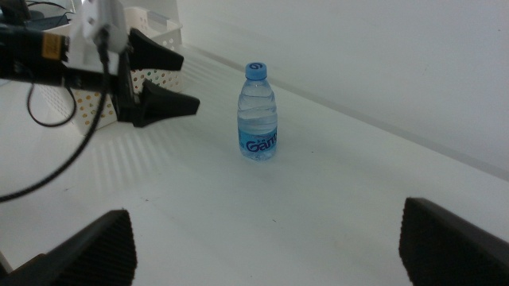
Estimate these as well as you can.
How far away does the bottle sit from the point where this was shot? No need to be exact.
The bottle sits about 56 cm away.

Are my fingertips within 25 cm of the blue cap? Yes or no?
No.

